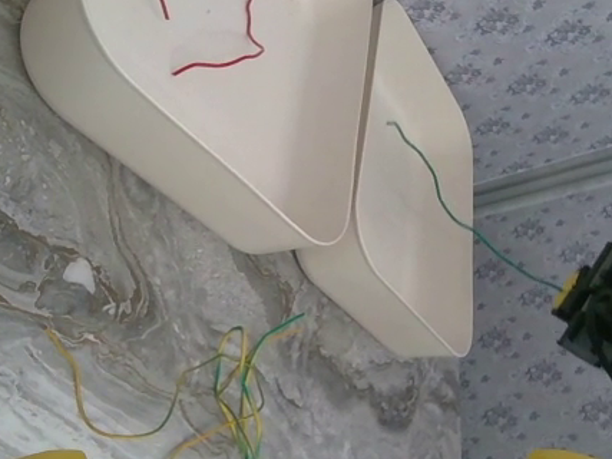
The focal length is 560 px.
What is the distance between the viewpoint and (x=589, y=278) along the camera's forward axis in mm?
476

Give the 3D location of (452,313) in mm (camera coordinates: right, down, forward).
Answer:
(166, 96, 639)

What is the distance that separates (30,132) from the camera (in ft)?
1.055

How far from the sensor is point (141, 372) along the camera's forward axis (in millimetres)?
342

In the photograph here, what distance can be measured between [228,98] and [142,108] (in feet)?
0.588

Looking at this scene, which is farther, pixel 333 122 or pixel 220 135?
pixel 333 122

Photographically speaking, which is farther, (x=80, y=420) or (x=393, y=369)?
(x=393, y=369)

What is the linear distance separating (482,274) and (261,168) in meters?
0.538

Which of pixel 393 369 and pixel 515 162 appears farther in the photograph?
pixel 515 162

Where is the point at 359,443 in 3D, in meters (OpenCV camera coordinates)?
(0.051, 0.205, 0.525)

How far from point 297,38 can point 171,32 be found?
0.191m

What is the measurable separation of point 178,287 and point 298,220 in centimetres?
12.4

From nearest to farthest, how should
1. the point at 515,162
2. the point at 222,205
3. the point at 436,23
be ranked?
1. the point at 222,205
2. the point at 436,23
3. the point at 515,162

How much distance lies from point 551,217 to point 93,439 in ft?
2.546

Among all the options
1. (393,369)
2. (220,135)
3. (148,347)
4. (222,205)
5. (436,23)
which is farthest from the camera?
(436,23)

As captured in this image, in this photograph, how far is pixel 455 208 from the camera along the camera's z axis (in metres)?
0.728

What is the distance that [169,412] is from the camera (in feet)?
1.154

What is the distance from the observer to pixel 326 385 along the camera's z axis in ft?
1.649

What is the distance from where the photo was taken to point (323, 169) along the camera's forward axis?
487mm

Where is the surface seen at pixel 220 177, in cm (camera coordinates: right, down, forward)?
(-5.3, -3.2, 34.7)

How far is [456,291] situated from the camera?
0.653 metres

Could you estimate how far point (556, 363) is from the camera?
0.773 metres

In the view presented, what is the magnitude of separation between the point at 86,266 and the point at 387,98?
0.518 meters
